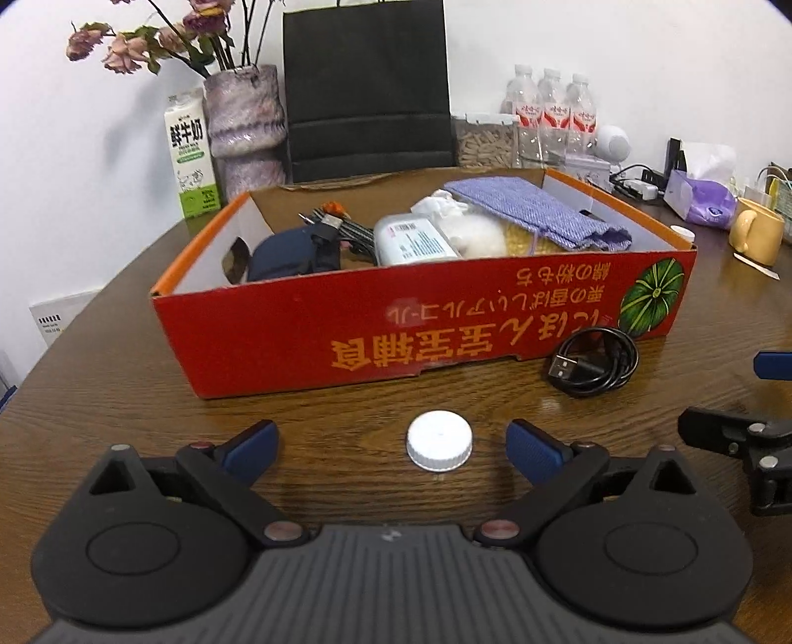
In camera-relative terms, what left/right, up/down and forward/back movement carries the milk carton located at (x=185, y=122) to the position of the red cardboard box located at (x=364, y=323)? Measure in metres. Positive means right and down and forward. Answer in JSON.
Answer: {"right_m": 0.342, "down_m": 0.355, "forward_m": -0.310}
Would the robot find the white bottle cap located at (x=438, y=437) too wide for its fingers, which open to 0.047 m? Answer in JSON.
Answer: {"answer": false}
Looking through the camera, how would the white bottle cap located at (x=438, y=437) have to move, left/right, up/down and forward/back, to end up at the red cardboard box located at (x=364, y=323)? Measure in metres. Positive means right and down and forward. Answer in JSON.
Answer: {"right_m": -0.034, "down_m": -0.051, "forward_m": 0.015}
